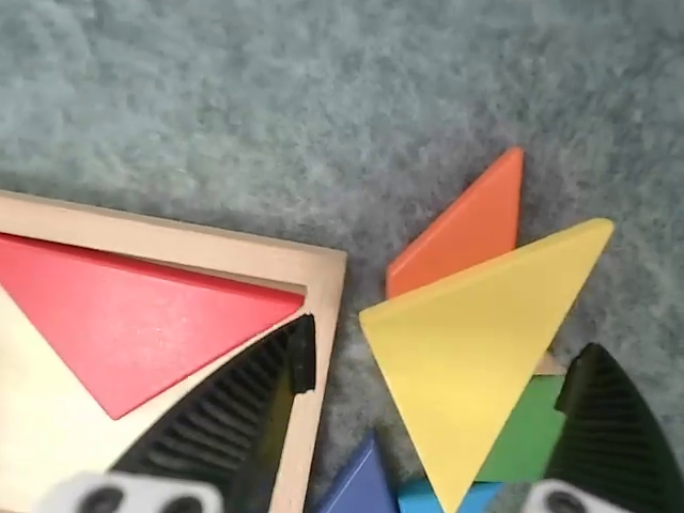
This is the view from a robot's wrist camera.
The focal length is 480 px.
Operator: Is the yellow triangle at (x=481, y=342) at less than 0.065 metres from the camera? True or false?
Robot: False.
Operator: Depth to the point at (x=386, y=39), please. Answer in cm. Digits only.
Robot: 13.1
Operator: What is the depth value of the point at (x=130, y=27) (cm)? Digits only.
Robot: 13.3
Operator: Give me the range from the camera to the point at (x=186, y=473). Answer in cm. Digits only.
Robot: 7.8
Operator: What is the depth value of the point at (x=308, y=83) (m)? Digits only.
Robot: 0.134
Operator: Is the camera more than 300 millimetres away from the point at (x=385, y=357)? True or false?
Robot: False.
